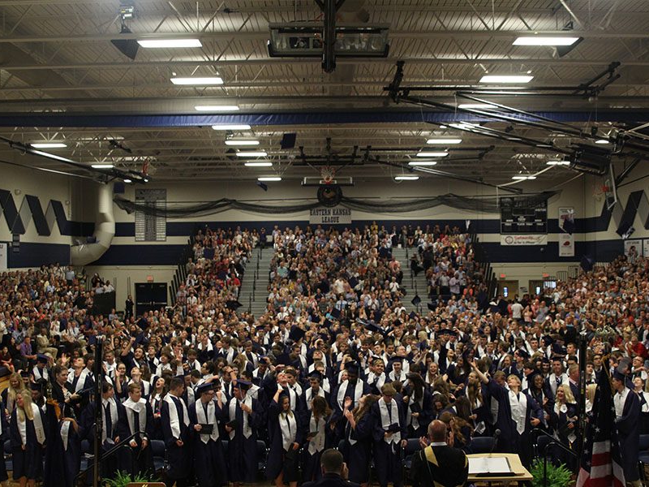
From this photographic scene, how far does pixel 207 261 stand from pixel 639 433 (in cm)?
2375

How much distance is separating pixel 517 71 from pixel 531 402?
1081cm

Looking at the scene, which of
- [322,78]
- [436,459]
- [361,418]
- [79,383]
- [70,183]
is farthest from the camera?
[70,183]

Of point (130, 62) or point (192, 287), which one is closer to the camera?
point (130, 62)

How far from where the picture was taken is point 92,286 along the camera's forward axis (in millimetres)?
32715

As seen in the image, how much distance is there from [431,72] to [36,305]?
16.2 meters

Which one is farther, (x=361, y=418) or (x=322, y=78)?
(x=322, y=78)

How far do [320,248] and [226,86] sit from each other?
14.8m

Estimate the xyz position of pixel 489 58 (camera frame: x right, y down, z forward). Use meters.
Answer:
(4.06, -4.55, 15.67)

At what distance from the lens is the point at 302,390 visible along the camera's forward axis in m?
9.52

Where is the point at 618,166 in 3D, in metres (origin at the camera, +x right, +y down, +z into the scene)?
(14.42, -3.76, 31.17)

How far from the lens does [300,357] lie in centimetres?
1317

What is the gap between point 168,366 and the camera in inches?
477

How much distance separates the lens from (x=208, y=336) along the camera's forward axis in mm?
15960

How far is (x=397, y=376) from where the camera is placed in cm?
1059

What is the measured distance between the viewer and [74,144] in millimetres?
24649

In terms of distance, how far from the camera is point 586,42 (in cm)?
1532

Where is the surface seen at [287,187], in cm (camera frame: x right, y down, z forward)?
(-200, -305, 3469)

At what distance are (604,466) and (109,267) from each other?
32.9 m

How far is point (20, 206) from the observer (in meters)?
28.4

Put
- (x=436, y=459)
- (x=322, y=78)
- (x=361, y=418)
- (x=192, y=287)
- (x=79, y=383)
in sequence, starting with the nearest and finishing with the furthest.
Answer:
(x=436, y=459) → (x=361, y=418) → (x=79, y=383) → (x=322, y=78) → (x=192, y=287)

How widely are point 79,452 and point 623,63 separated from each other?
13.7 m

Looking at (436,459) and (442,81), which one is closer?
(436,459)
